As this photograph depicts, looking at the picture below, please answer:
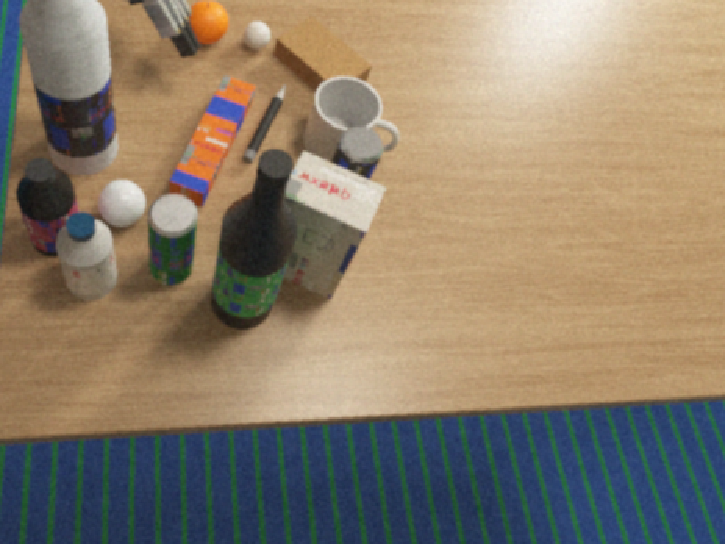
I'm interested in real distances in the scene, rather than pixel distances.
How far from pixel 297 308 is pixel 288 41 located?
40.3 centimetres

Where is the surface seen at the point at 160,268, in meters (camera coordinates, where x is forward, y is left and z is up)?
(0.800, 0.233, 0.004)

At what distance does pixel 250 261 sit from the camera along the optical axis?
0.68 metres

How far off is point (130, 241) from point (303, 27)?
419 millimetres

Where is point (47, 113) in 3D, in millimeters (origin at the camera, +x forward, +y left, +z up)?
(769, 361, 182)

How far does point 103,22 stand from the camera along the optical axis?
0.70m

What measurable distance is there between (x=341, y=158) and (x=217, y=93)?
22.5 centimetres

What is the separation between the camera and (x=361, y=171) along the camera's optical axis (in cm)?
84.5

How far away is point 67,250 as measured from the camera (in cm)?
71.9

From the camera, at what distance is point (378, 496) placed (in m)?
1.75

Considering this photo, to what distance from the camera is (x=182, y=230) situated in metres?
0.73

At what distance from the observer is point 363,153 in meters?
0.83

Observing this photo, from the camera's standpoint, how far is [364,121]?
3.225 ft
